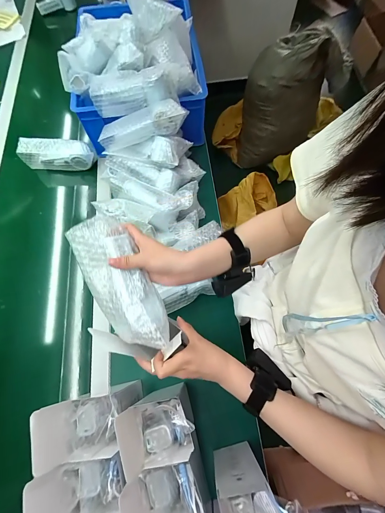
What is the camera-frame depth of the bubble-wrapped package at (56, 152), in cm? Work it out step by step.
Opposite edges: (16, 152), (97, 156)
Real size across the view ≈ 23.7 cm
Size in the image = √((97 - 16)² + (156 - 152)²) = 81 px
Focal length ≈ 250 px
Depth = focal length · real size / size in the image = 250 · 23.7 / 81 = 73.1 cm
